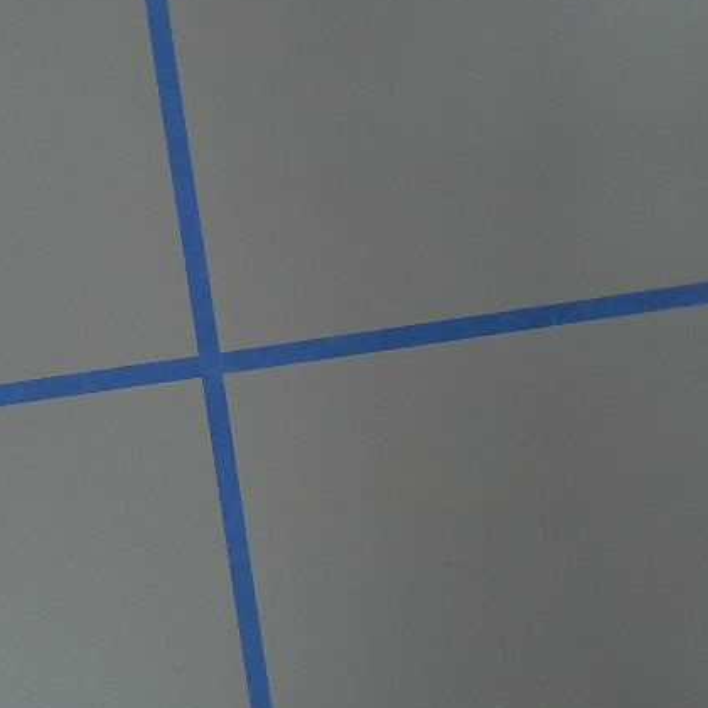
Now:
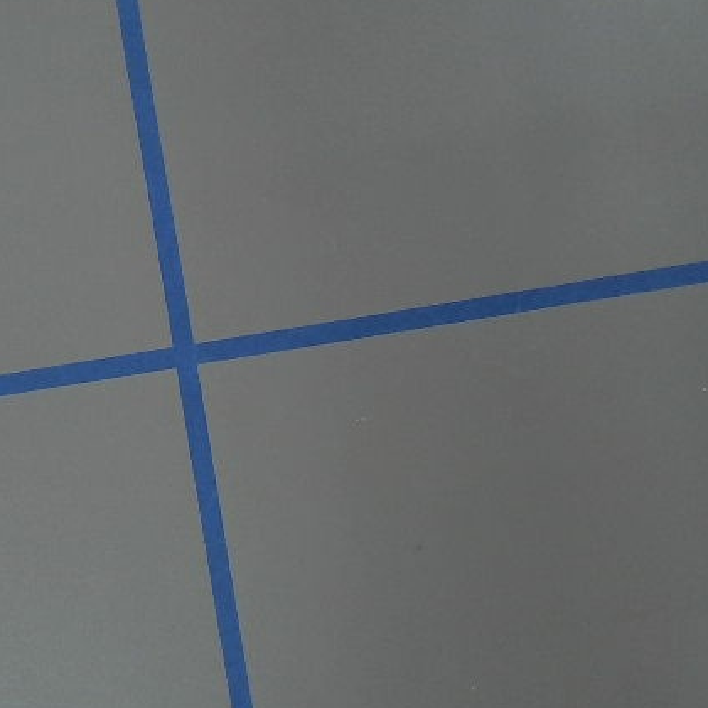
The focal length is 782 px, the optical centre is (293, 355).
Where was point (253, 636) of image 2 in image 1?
[276, 650]
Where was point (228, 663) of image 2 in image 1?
[250, 677]
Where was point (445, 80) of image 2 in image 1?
[484, 84]
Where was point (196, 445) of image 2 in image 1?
[220, 456]
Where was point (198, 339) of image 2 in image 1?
[223, 348]
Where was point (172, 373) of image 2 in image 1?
[198, 382]
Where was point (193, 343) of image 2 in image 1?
[218, 351]
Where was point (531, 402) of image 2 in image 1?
[565, 418]
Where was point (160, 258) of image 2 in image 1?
[187, 265]
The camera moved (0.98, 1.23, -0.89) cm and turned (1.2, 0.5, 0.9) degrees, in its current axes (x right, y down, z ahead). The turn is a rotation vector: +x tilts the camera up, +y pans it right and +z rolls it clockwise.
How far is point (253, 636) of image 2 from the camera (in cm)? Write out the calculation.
Match in image 1: (276, 650)
Lens distortion: small
Without the rotation = (276, 650) rotated by (-1.2, -0.5, -0.9) degrees = (274, 669)
Disparity in y = 669 - 636 = 33 px
Pixels from centre = 669 - 355 = 314 px
Depth = (focal length × move down - pixels from centre × move ahead) / disparity = (782 × 1.23 - 314 × (-0.89)) / 33 = (961.86 - (-279.46)) / 33 = 1241.32 / 33 = 37.6 cm
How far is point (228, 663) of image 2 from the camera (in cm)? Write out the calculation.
Match in image 1: (250, 677)
Lens distortion: small
Without the rotation = (250, 677) rotated by (-1.2, -0.5, -0.9) degrees = (248, 697)
Disparity in y = 697 - 663 = 34 px
Pixels from centre = 697 - 355 = 342 px
Depth = (focal length × move down - pixels from centre × move ahead) / disparity = (782 × 1.23 - 342 × (-0.89)) / 34 = (961.86 - (-304.38)) / 34 = 1266.24 / 34 = 37.2 cm
